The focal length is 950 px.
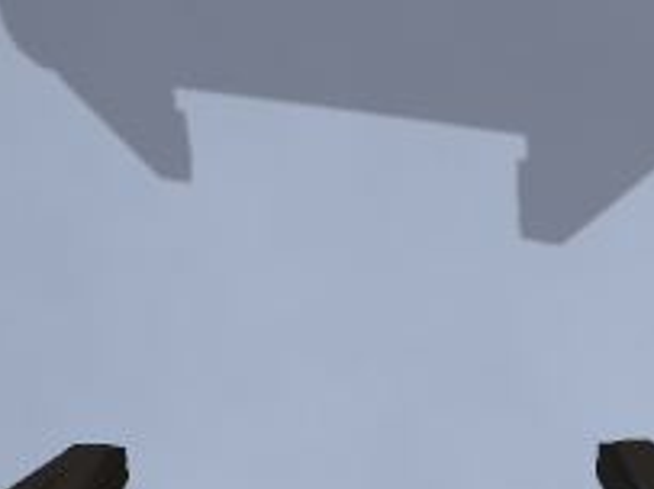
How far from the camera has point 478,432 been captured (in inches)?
6.58

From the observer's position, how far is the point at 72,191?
7.81 inches

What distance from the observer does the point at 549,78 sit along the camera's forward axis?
6.50 inches

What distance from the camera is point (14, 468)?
0.661 feet
